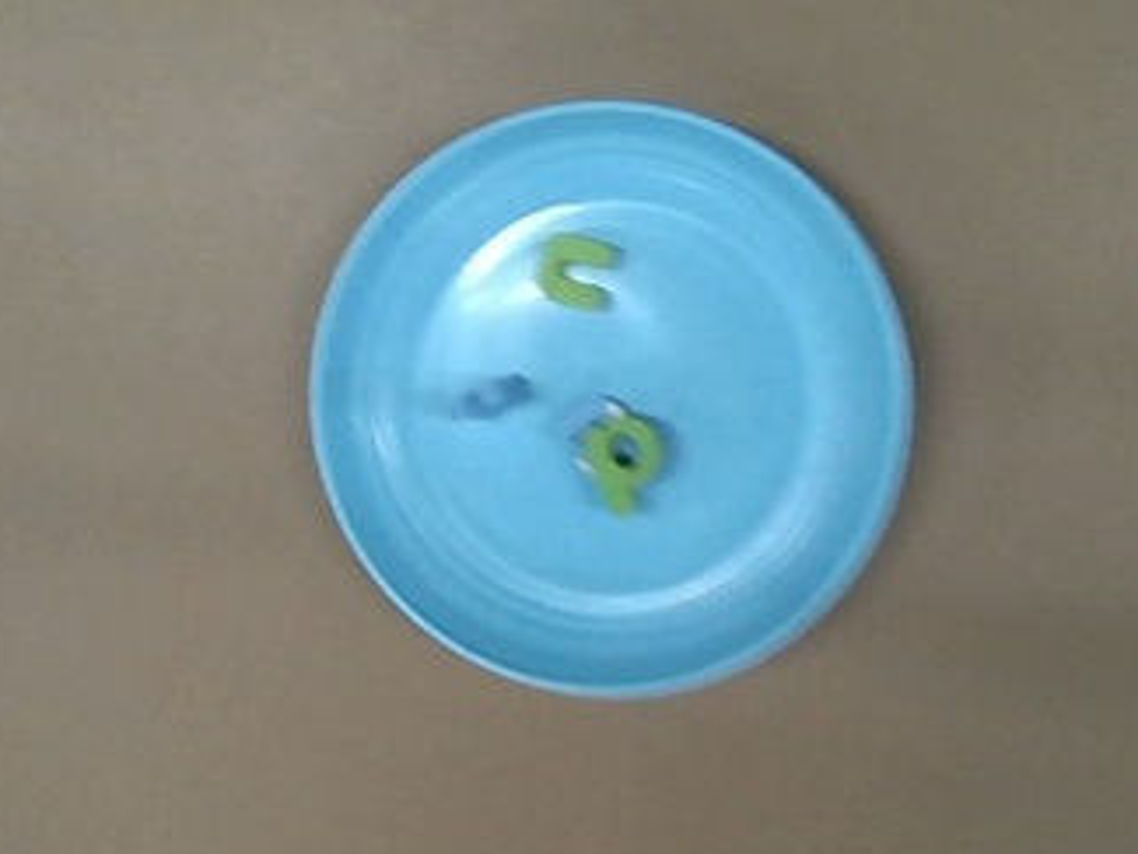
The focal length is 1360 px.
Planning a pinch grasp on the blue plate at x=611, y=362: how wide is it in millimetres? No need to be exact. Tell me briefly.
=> Probably around 201 millimeters.
